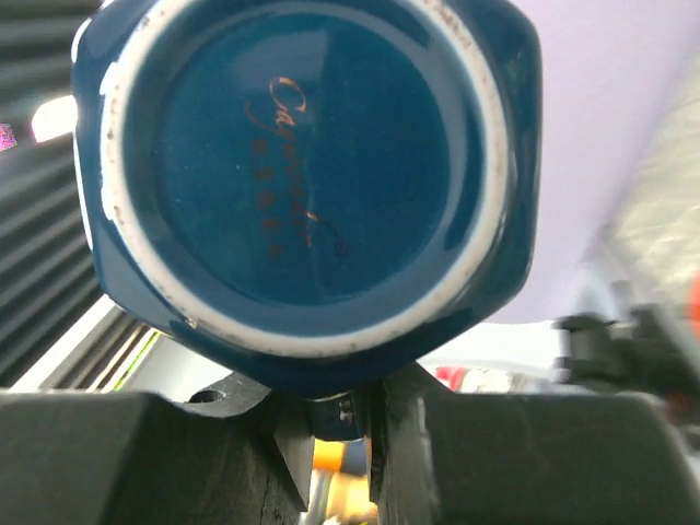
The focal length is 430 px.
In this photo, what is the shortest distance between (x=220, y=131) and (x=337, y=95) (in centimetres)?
2.1

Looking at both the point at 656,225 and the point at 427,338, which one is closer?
the point at 427,338

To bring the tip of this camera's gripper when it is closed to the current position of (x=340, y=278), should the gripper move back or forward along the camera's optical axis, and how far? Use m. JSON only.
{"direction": "back", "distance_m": 0.074}

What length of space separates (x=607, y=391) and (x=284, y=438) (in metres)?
0.523

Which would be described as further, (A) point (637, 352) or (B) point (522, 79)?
(A) point (637, 352)

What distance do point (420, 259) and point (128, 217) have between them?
0.049 metres

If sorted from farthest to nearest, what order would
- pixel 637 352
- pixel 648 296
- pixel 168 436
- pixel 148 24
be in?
pixel 648 296
pixel 637 352
pixel 148 24
pixel 168 436

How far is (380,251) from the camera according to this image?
75 millimetres

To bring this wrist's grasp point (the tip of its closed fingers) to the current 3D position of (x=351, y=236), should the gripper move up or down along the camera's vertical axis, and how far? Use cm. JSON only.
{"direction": "up", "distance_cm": 2.3}

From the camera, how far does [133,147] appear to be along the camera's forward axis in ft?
0.232

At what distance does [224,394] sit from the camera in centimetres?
7.5

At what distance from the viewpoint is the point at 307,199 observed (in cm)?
7.4

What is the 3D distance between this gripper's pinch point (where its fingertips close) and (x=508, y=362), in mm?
433

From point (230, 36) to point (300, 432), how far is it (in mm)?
81

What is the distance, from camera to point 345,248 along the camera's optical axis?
75 millimetres

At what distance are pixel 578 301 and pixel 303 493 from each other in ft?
2.696

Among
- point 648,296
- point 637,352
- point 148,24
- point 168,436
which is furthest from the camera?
point 648,296

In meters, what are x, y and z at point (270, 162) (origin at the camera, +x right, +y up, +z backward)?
(-0.015, 0.017, -0.073)

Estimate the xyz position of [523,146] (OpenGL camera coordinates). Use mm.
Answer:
(28, 19, -72)

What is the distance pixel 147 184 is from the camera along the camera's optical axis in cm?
7.2

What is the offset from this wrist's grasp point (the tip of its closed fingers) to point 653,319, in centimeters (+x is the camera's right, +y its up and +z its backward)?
(39.7, -6.1, -41.4)

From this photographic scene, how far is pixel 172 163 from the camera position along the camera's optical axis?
7.3 cm

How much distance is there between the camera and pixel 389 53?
0.070 m

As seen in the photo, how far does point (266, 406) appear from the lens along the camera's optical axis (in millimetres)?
65

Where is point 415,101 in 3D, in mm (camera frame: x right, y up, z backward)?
(9, 27, -72)

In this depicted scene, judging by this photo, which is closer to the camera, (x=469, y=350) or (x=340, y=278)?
(x=340, y=278)

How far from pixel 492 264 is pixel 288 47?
5.1 cm
